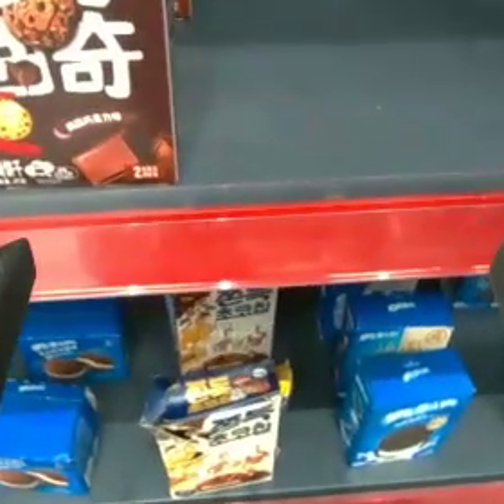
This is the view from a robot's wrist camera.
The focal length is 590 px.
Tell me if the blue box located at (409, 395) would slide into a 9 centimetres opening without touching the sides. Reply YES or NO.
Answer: NO
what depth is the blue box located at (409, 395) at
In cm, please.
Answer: roughly 52.1 centimetres
